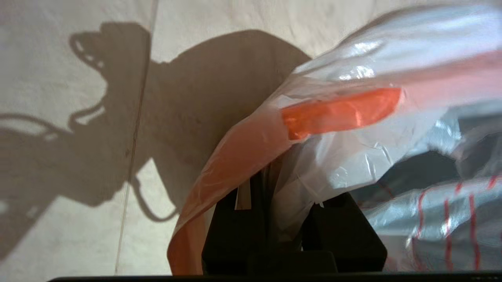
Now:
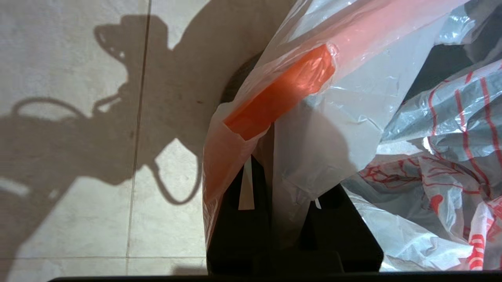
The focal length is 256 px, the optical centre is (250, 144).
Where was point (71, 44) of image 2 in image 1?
[67, 59]
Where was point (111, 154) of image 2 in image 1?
[104, 174]
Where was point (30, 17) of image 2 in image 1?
[25, 29]
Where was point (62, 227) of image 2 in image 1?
[44, 252]
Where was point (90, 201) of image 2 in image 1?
[77, 223]
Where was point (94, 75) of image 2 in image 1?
[91, 91]
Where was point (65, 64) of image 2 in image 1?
[60, 78]
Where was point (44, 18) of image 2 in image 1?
[41, 31]
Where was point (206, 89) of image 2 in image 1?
[206, 108]
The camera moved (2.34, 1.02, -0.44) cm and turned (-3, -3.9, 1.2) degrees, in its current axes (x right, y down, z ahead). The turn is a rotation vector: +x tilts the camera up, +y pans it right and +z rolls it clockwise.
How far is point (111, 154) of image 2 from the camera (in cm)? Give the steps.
In image 1: (104, 174)
Lens distortion: small
Without the rotation = (104, 174) rotated by (3, 3.9, -1.2) degrees = (127, 162)
Disparity in x = 127 - 111 = 16 px
Pixels from centre = 127 - 250 = -123 px
Depth = (focal length × move right - pixels from centre × move ahead) / disparity = (256 × 2.34 - (-123) × (-0.44)) / 16 = (599.04 - 54.12) / 16 = 544.92 / 16 = 34.1 cm
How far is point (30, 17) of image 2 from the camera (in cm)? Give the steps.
In image 1: (25, 29)
Lens distortion: small
Without the rotation = (25, 29) rotated by (3, 3.9, -1.2) degrees = (47, 24)
Disparity in x = 47 - 30 = 17 px
Pixels from centre = 47 - 250 = -203 px
Depth = (focal length × move right - pixels from centre × move ahead) / disparity = (256 × 2.34 - (-203) × (-0.44)) / 17 = (599.04 - 89.32) / 17 = 509.72 / 17 = 30.0 cm
